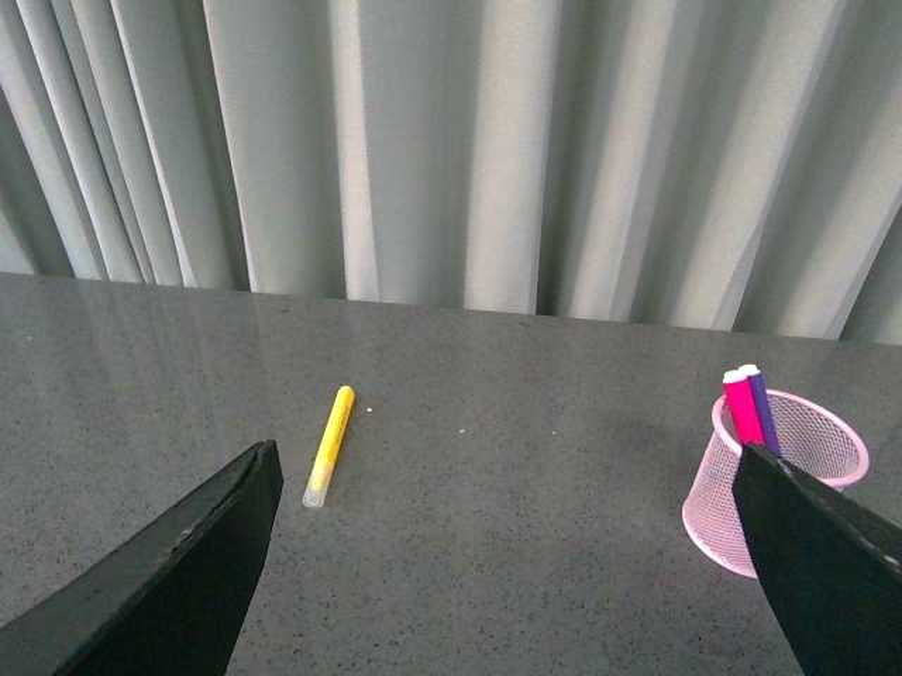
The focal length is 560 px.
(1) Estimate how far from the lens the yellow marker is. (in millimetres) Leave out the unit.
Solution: 451
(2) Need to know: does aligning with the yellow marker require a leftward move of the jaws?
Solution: Yes
